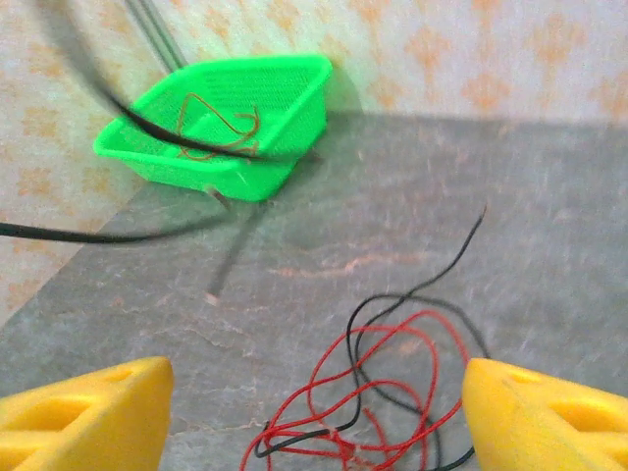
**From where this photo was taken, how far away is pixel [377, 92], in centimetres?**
57.7 centimetres.

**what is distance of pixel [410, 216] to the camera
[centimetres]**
44.0 centimetres.

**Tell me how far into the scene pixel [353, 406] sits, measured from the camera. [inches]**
12.7 inches.

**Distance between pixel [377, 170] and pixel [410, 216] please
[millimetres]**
100 millimetres.

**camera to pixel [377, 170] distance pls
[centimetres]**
51.2 centimetres.

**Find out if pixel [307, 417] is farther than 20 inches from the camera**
Nope.

